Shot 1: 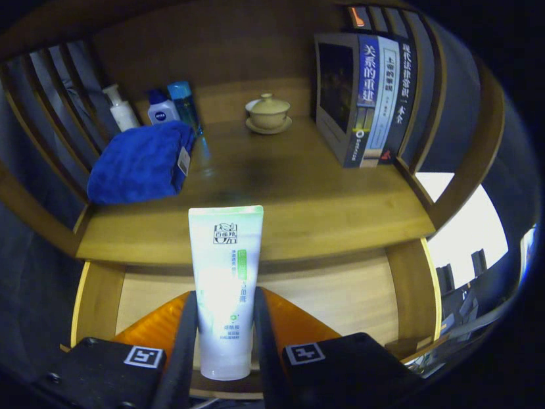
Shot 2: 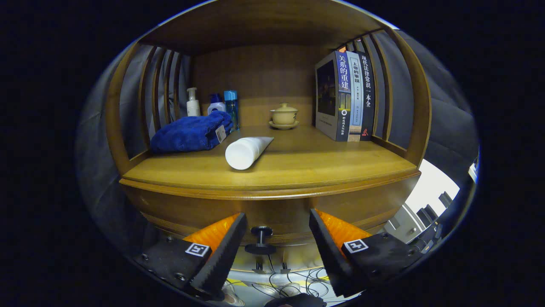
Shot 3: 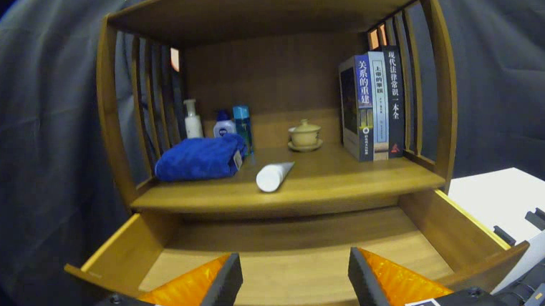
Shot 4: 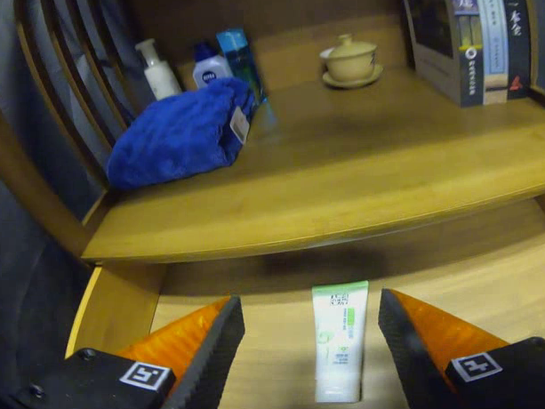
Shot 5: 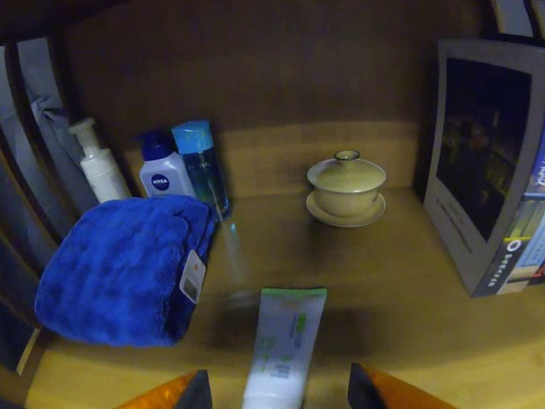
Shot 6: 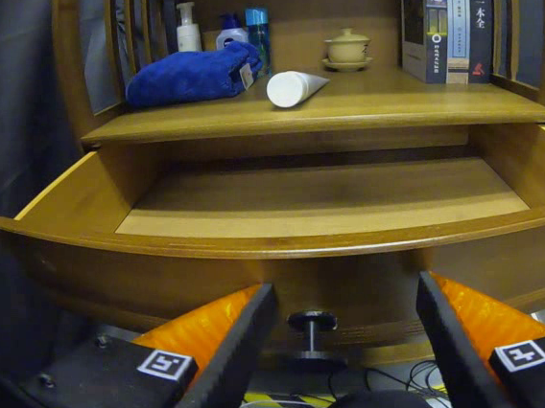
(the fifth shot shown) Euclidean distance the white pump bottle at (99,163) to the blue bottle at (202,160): 14.6 cm
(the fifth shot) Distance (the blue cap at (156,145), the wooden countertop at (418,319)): 35.0 cm
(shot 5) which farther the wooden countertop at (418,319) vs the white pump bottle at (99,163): the white pump bottle
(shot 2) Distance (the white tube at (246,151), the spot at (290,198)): 8.1 cm
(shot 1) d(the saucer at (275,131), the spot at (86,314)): 52.5 cm
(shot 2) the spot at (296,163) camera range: 19.4 cm
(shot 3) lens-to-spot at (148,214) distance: 40.5 cm
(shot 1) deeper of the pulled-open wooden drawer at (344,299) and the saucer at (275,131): the saucer
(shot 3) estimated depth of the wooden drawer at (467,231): 22.4 cm
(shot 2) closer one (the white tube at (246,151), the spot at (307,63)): the white tube at (246,151)
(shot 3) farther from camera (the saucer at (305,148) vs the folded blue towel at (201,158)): the saucer
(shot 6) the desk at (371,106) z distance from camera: 29.5 cm
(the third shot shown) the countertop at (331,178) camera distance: 40.8 cm
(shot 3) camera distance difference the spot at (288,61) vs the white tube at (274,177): 26.5 cm
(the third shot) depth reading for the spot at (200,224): 51.5 cm
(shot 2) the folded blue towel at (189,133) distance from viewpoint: 23.7 cm
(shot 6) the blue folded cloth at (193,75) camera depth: 38.0 cm
